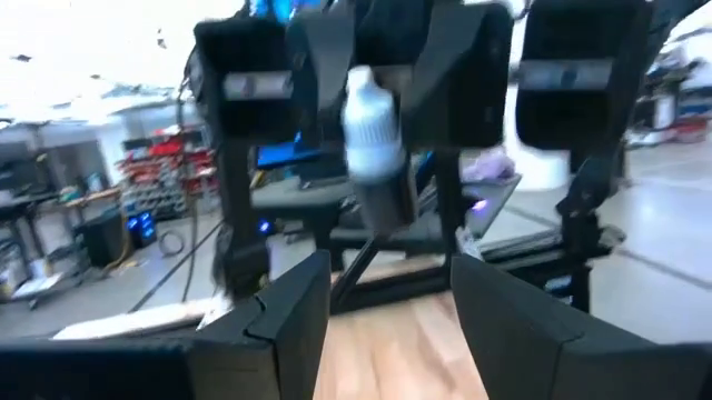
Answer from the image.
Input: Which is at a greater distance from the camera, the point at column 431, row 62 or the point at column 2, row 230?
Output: the point at column 2, row 230
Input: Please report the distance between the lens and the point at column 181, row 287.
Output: 3.08 m
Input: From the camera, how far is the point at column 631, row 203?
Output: 3.12 m
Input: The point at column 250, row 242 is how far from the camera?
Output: 0.57 m
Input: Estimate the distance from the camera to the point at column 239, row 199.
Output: 0.53 m
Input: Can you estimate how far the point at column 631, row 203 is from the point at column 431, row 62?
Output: 3.81 m
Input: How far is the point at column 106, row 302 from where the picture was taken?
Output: 3.03 m
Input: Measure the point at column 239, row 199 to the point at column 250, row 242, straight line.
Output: 0.08 m
